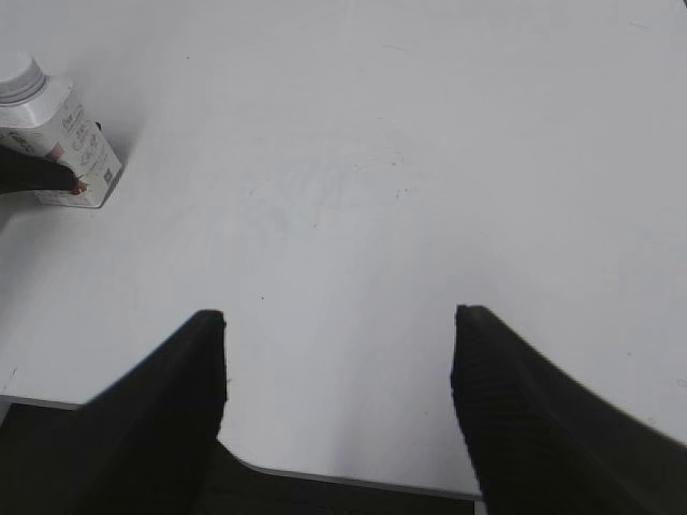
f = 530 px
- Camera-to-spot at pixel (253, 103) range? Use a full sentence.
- The spot at pixel (253, 103) sits 523 mm from the camera.
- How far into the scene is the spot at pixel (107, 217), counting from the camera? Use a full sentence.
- The picture puts the spot at pixel (107, 217) at a depth of 443 mm.
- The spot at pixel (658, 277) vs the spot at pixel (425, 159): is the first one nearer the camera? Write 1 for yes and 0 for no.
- 1
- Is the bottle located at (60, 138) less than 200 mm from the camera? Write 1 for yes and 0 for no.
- 0
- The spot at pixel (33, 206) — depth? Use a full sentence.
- The spot at pixel (33, 206) has a depth from the camera of 454 mm.
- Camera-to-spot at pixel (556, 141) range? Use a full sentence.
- Seen from the camera, the spot at pixel (556, 141) lies at a depth of 470 mm.
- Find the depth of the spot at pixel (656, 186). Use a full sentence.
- From where the picture was taken, the spot at pixel (656, 186) is about 434 mm away.
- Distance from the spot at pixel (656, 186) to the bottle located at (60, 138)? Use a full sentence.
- Measured point to point, the bottle located at (60, 138) and the spot at pixel (656, 186) are 468 mm apart.
